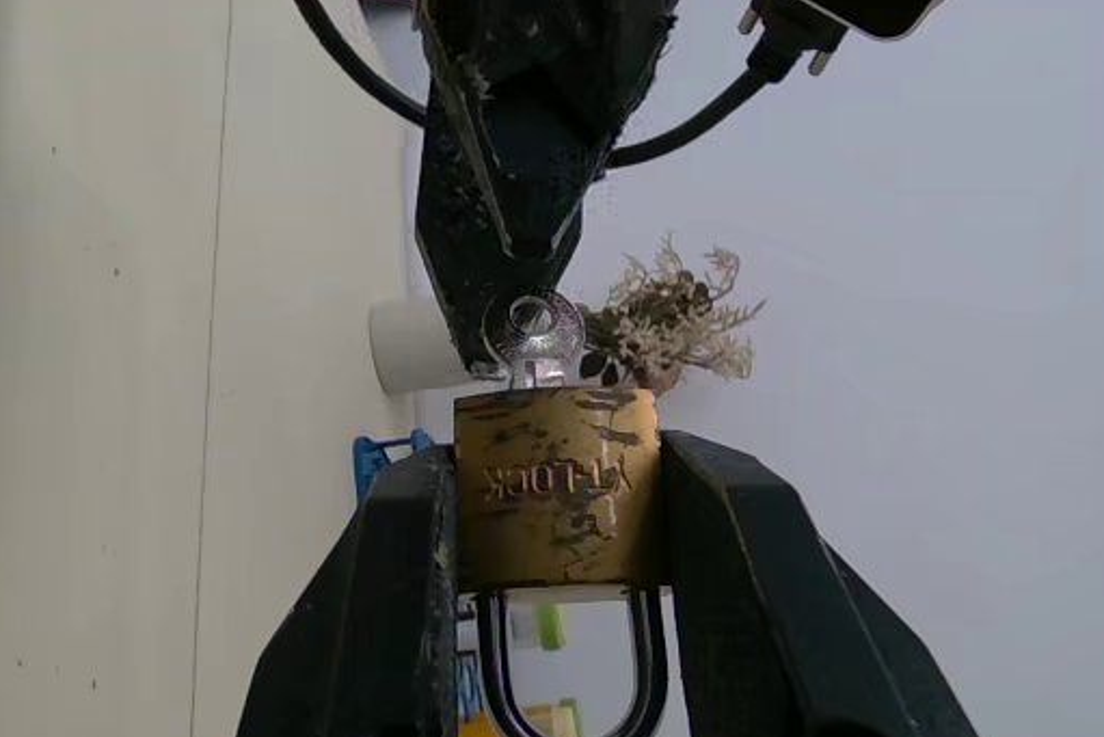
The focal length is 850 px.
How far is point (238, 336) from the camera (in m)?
0.395
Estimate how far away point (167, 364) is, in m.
0.326
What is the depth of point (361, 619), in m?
0.068
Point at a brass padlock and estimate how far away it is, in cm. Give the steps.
Pixel: (554, 463)
Edges: (556, 387), (560, 586)
Size in pixels = √((560 − 556)² + (586 − 387)²) = 199 px
Physical size ≈ 2.2 cm
Distance = focal length × physical size ÷ size in pixels = 850 × 2.2 ÷ 199 = 9.4 cm
